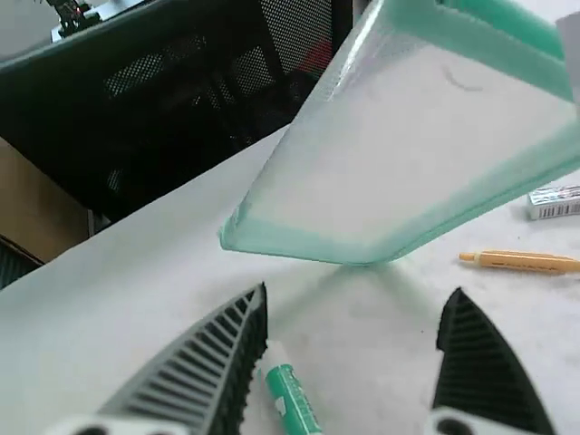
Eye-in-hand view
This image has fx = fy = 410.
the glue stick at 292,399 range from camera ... 262 mm
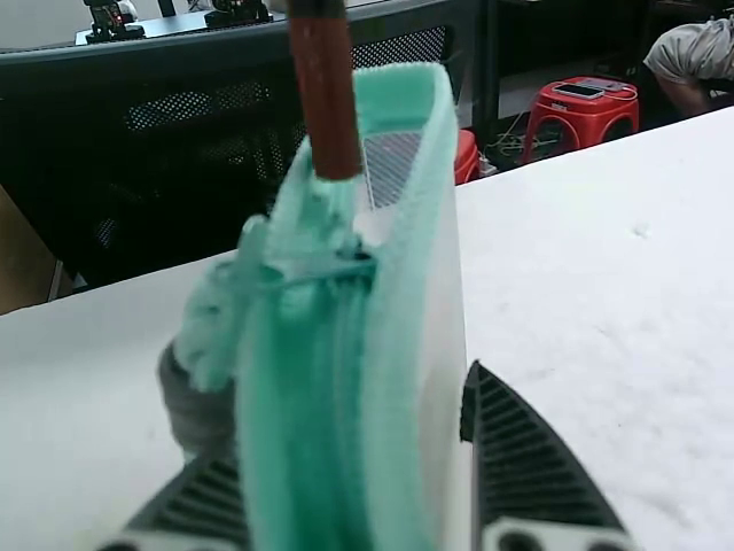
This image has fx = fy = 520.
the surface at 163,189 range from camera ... 502 mm
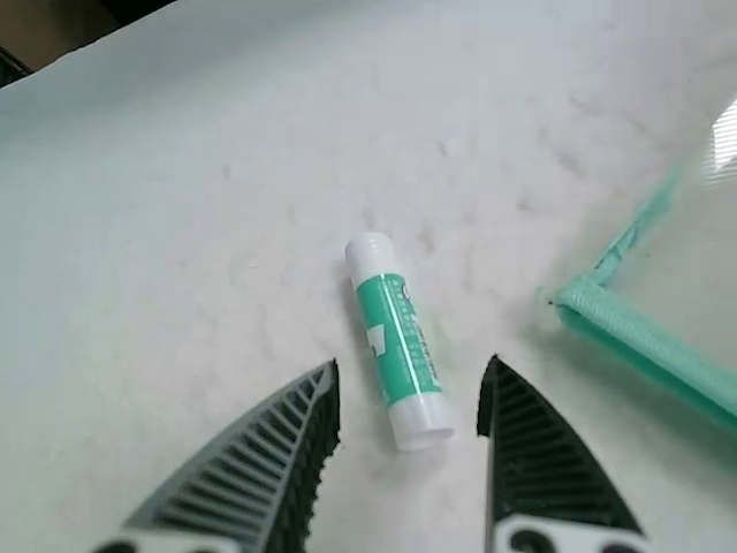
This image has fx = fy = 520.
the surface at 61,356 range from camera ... 255 mm
